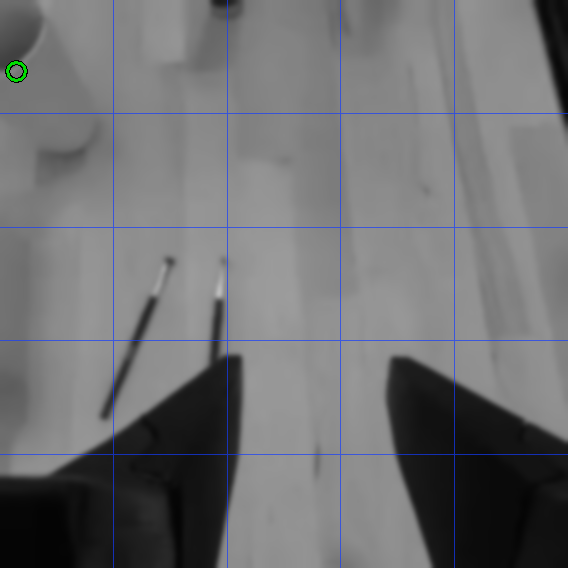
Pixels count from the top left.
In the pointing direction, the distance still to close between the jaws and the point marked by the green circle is 0.284 m.
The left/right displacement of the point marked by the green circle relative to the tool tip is 0.184 m to the left.
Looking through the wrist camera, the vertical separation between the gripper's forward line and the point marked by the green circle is 0.077 m up.
